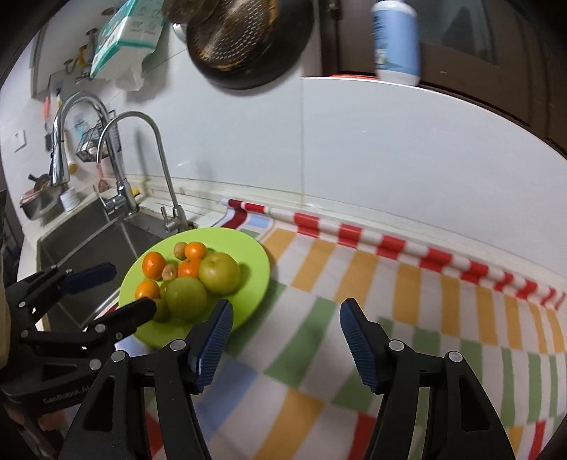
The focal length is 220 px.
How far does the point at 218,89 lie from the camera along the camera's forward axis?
0.295 metres

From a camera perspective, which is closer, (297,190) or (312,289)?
(312,289)

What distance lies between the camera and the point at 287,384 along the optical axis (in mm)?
174

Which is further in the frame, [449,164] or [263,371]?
[449,164]

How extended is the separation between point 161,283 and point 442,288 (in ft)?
1.297

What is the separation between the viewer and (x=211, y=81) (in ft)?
0.949

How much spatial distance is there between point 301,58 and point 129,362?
0.346 m

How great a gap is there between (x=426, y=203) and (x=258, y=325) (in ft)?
0.887

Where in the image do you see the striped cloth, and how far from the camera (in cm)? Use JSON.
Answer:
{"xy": [407, 301], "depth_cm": 24.1}

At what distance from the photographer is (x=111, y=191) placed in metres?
0.689

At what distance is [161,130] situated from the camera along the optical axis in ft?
1.350

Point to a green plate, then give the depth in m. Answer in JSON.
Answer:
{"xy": [253, 258], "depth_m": 0.295}

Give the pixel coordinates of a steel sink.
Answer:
[88,241]

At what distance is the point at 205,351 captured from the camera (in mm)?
73

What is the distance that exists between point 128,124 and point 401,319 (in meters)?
0.804

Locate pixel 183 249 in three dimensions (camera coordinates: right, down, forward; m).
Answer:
(-0.154, 0.009, 0.304)

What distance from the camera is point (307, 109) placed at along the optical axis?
0.261 meters

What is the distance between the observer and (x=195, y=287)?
8.50 inches

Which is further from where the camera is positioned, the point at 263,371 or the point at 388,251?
the point at 388,251

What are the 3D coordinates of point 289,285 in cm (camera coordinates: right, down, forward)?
(0.4, 5.4, 27.6)
